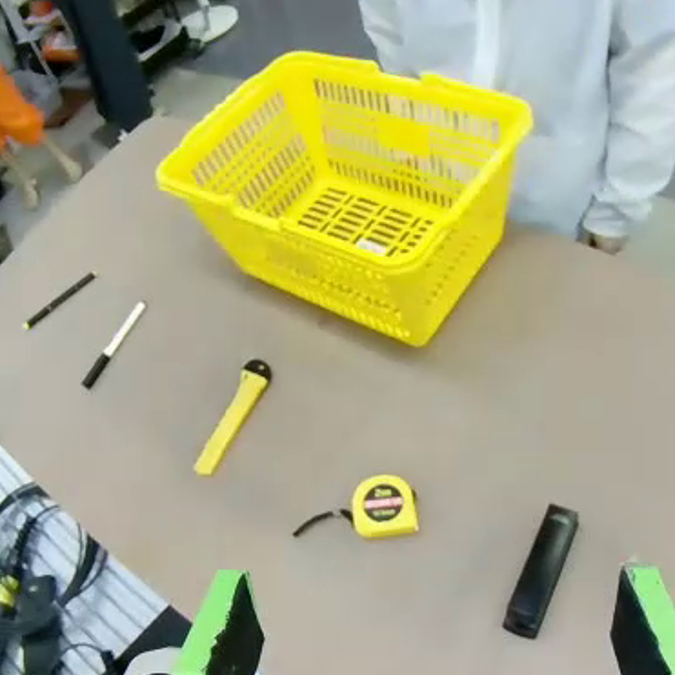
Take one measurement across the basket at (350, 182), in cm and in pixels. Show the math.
True span ≈ 27.5 cm
Edges: (290, 291), (385, 74)
Span in pixels = √((385 − 290)² + (291 − 74)²) = 237 px
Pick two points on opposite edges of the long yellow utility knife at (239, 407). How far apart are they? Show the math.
True span ≈ 14.3 cm
Edges: (206, 474), (263, 360)
Span in pixels = √((263 − 206)² + (474 − 360)²) = 127 px
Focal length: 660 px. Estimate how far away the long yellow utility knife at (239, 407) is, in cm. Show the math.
Distance = focal length × true span ÷ span in pixels = 660 × 14.3 ÷ 127 = 74.3 cm
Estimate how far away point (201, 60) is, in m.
2.880
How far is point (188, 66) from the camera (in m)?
2.872
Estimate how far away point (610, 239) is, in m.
0.985
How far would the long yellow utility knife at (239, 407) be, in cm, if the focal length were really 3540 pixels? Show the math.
Distance = focal length × true span ÷ span in pixels = 3540 × 14.3 ÷ 127 = 398.6 cm
